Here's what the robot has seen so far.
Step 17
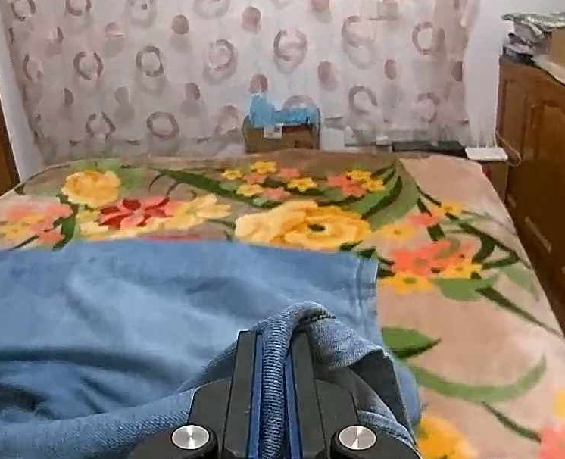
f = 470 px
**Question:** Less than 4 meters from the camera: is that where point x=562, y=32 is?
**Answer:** Yes

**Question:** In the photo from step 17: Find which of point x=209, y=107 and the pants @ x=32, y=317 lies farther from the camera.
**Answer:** Point x=209, y=107, by depth.

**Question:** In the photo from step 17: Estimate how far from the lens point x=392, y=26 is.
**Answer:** 1.89 meters, roughly.

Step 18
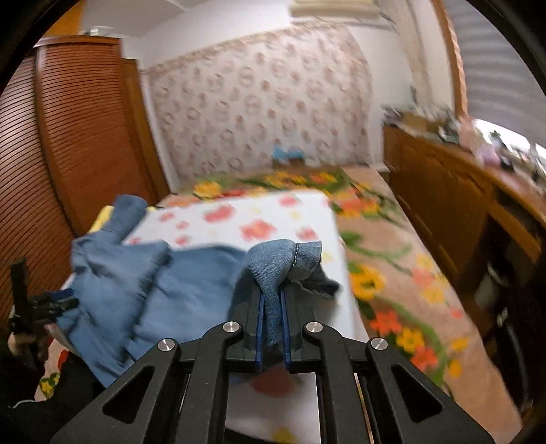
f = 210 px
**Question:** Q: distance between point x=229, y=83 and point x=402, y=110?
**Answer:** Best guess: 1.66 meters.

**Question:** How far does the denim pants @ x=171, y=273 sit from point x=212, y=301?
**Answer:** Roughly 0.11 meters in a straight line.

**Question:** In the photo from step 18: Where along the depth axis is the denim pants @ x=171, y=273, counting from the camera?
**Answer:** Looks like 0.34 meters.

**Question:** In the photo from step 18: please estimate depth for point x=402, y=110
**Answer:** Close to 1.37 meters.

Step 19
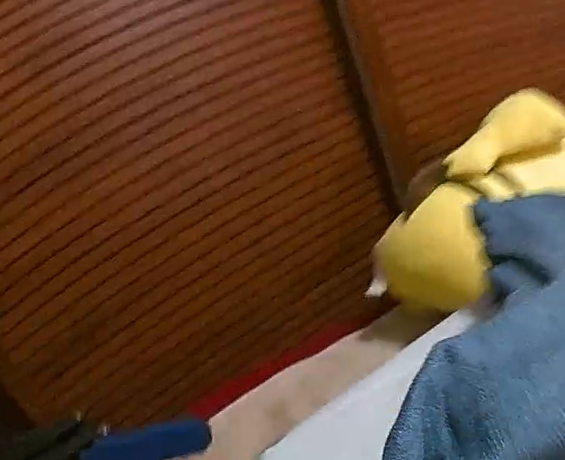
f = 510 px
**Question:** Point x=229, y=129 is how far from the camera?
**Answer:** It's about 0.71 meters away.

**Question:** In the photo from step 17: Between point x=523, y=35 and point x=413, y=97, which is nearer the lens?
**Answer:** Closer: point x=523, y=35

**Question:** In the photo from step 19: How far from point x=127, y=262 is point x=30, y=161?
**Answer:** Best guess: 0.20 meters.

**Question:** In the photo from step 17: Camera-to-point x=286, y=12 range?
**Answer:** Estimated at 1.89 meters.

